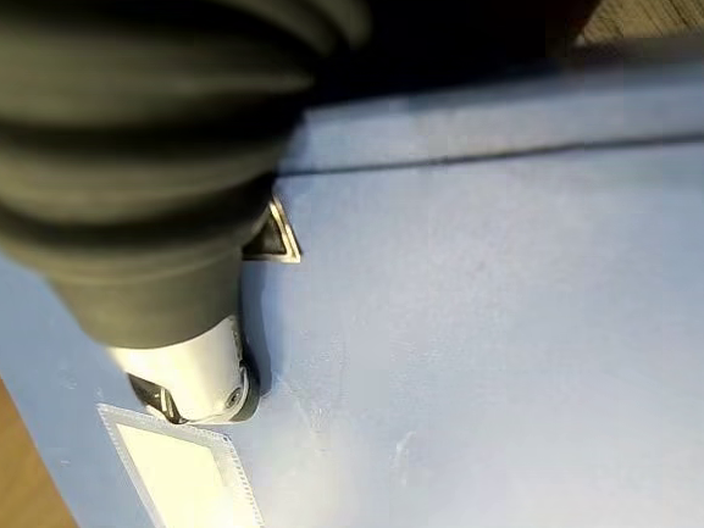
| the point at (499, 507) vs the point at (383, 107) nearer | the point at (383, 107) |
| estimated depth of the point at (558, 350) | 7.3 cm |
| the point at (226, 231) depth value | 6.7 cm |
| the point at (245, 446) depth (from camera) | 12.8 cm |
